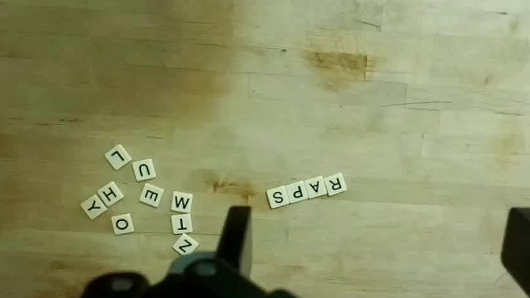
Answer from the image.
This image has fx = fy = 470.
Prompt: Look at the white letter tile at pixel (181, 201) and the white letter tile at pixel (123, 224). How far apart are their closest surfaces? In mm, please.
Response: 42

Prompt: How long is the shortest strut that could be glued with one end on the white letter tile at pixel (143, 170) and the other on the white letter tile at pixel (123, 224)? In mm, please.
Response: 35

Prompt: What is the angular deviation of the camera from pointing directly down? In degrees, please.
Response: 6

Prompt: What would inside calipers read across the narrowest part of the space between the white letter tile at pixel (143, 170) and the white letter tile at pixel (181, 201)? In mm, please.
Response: 24

